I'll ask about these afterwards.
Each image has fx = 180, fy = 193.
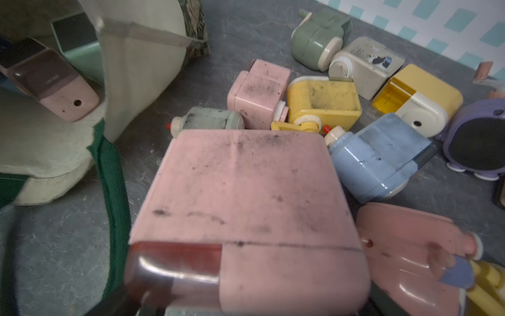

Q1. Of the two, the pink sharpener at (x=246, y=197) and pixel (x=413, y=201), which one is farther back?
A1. pixel (x=413, y=201)

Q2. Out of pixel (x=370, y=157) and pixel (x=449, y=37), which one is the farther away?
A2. pixel (x=449, y=37)

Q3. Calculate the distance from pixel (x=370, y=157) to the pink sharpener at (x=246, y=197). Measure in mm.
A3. 170

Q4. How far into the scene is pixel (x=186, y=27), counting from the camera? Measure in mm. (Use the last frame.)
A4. 252

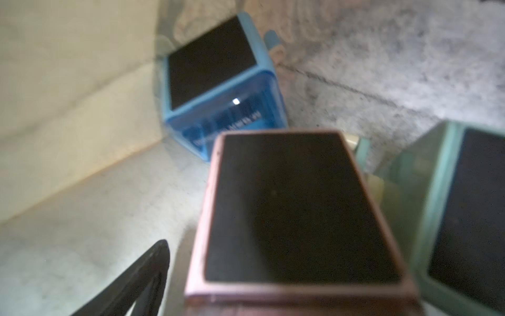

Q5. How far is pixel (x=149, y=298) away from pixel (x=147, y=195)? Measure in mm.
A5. 74

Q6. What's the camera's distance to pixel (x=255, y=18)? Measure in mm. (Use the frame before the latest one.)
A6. 418

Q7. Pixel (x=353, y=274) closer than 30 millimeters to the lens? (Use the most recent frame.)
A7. No.

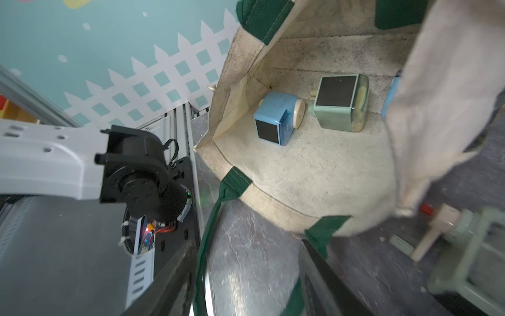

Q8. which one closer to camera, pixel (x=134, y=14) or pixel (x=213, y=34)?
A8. pixel (x=134, y=14)

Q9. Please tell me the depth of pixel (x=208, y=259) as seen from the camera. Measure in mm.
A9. 281

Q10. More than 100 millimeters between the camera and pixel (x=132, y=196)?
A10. Yes.

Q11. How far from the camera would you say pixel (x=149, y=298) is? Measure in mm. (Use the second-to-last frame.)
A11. 78

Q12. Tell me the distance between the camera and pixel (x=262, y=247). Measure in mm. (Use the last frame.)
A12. 260

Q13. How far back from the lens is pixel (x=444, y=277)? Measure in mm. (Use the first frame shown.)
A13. 119

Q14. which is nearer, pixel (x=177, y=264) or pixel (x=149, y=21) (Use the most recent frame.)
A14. pixel (x=177, y=264)

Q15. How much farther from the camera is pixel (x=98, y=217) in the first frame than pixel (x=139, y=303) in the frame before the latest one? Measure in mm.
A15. 129

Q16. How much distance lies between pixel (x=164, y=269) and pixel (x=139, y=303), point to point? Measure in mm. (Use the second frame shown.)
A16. 17

